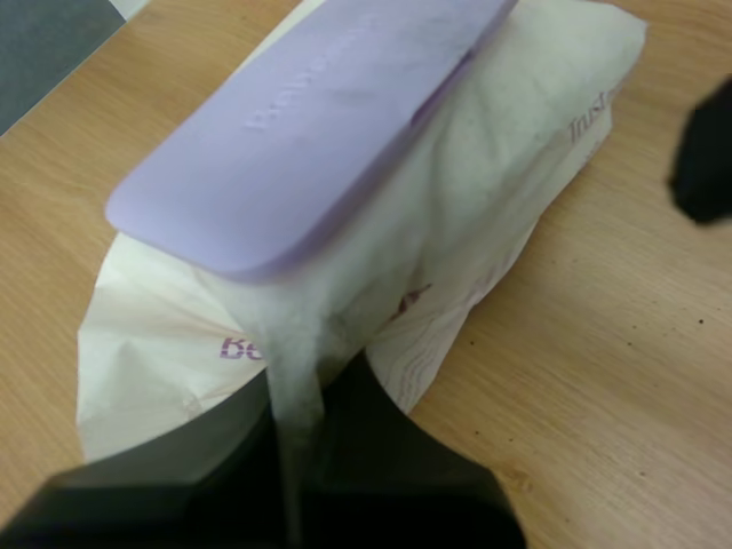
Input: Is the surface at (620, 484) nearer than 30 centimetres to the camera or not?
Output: Yes.
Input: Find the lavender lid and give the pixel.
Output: (310, 109)
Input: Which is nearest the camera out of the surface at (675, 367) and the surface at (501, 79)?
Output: The surface at (501, 79).
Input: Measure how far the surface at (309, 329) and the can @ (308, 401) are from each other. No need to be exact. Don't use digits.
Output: Not found.
